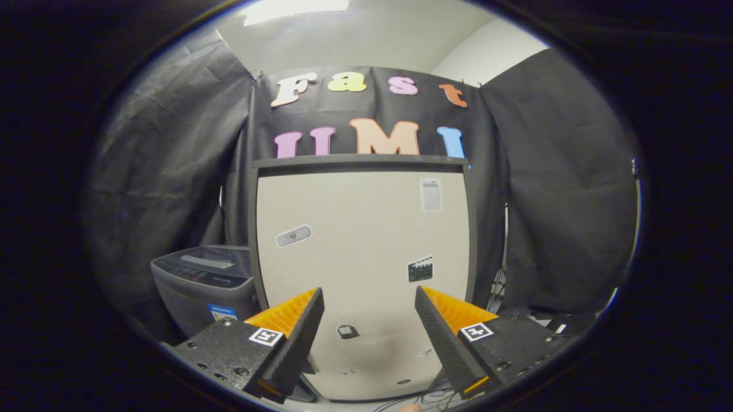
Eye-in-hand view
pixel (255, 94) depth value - 756 mm
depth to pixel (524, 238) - 783 mm
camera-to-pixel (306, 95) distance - 787 mm
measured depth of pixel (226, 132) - 625 mm
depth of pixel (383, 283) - 270 mm
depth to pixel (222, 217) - 673 mm
